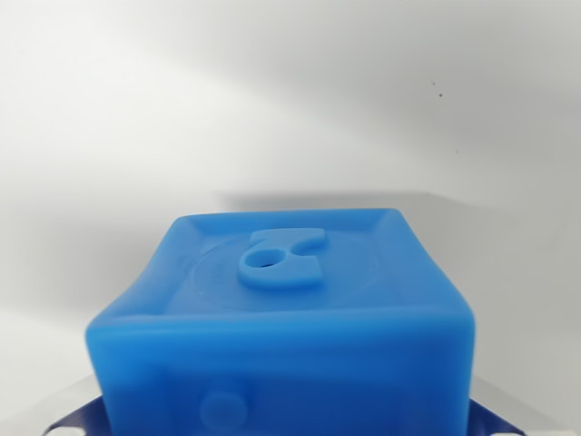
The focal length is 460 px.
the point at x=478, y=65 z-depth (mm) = 118
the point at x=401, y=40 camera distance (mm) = 117
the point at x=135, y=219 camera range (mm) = 131
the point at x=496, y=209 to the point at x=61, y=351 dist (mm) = 136
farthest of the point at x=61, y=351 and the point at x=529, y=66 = point at x=61, y=351
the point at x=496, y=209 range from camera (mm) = 129
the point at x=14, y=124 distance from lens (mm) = 123
